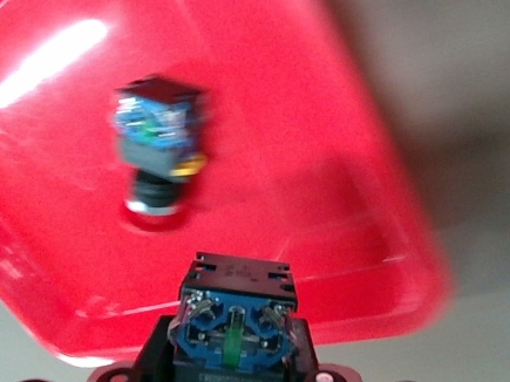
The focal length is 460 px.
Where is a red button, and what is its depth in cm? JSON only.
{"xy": [157, 135], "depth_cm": 21.2}
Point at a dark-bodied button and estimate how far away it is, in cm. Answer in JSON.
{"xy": [233, 335], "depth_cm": 12.5}
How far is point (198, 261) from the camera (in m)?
0.15
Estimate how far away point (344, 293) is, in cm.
25.1
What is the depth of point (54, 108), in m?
0.27
